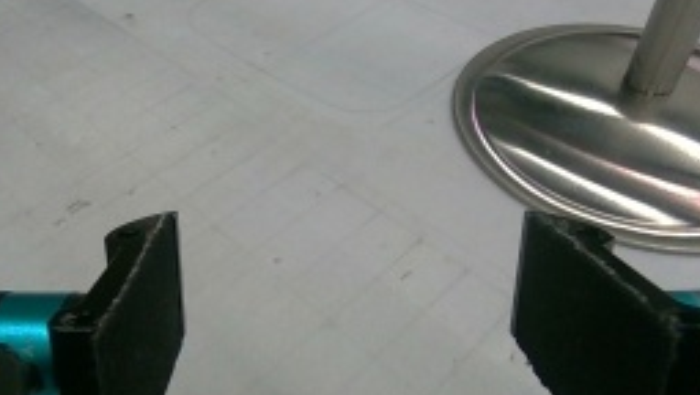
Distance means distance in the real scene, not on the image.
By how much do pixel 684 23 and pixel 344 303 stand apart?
16.0 centimetres

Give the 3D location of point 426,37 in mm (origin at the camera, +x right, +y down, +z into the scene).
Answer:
(38, -81, 313)

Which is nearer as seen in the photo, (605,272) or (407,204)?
(605,272)

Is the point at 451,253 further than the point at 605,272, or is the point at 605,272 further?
the point at 451,253

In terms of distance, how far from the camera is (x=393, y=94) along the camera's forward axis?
10.95 inches

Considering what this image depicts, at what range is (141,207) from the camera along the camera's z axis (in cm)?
22.5

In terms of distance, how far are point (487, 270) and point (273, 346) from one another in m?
0.078

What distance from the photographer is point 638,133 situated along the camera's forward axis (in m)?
0.248

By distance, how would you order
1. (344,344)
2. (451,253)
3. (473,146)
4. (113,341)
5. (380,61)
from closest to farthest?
(113,341) < (344,344) < (451,253) < (473,146) < (380,61)

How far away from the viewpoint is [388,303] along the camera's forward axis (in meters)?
0.198

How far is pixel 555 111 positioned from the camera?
26.0 cm

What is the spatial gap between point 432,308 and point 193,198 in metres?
0.100

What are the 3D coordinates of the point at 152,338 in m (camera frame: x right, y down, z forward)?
(-0.030, 0.021, 0.086)

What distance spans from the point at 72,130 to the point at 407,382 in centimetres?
18.2

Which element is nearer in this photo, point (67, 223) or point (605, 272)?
point (605, 272)

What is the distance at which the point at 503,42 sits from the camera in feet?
1.002

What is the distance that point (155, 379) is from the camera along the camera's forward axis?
8.5 cm

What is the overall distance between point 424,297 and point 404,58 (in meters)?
0.142

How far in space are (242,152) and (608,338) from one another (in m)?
0.188

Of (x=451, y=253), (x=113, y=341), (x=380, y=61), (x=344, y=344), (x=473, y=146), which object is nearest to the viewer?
(x=113, y=341)

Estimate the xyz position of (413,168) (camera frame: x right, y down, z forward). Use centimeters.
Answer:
(2.5, -1.1, 24.4)

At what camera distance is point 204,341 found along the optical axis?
0.184 m

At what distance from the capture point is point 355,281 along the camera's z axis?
203mm
